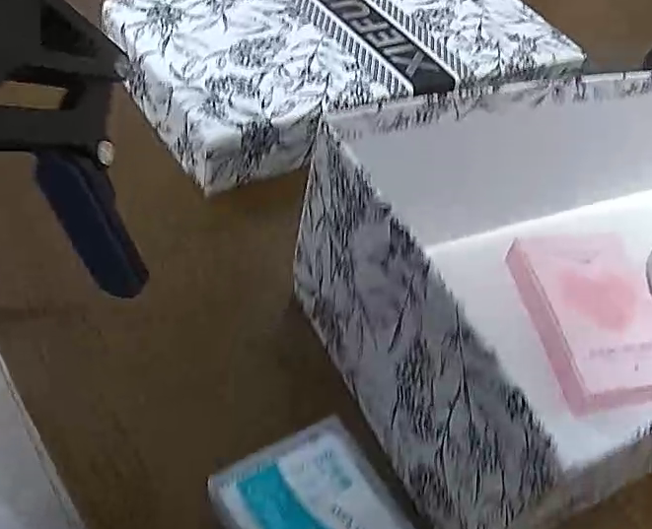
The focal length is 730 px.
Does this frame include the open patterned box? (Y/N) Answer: Y.
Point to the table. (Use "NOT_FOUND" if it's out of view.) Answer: (178, 359)
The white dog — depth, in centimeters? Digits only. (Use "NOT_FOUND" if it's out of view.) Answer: NOT_FOUND
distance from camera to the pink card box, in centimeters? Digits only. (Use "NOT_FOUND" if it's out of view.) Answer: 33.9
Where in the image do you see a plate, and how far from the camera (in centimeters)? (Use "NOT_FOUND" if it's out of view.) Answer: NOT_FOUND
